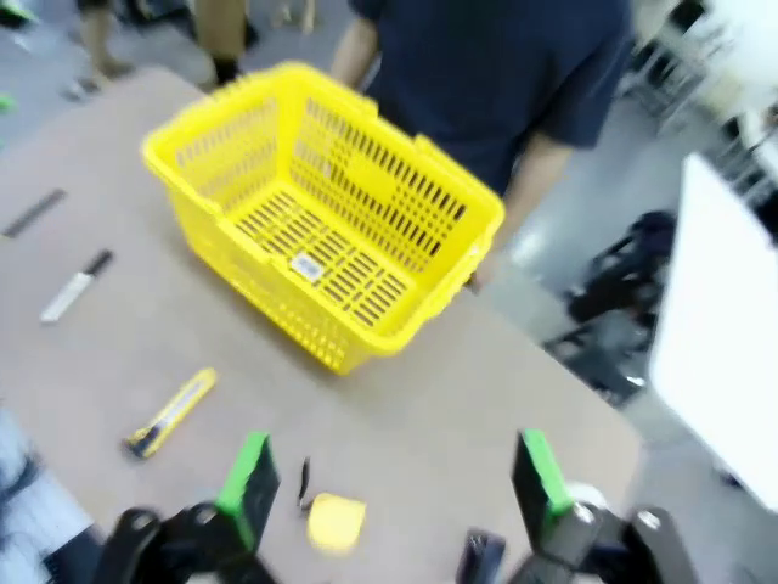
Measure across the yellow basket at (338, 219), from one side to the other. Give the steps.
Physical span: about 27.2 cm
Edges: (240, 291), (380, 120)
Apparent span = sqrt((380 - 240)^2 + (291 - 120)^2) = 221 px
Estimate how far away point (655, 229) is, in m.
1.644
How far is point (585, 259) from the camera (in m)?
2.216
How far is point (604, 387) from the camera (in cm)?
141.0
